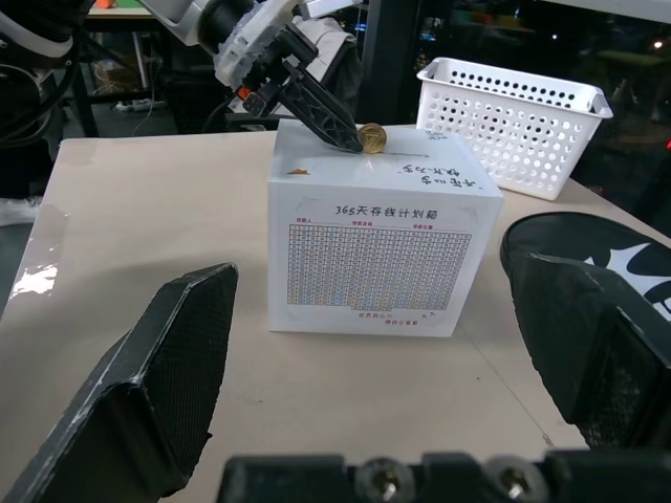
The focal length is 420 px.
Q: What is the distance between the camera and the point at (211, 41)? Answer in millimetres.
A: 289 millimetres
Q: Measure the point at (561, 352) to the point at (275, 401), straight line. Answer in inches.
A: 10.0 inches
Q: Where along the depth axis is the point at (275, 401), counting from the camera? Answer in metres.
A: 0.298 metres
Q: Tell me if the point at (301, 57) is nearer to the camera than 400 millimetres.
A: yep
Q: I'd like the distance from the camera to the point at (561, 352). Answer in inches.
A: 3.0 inches
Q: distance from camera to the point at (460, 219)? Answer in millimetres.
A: 287 millimetres
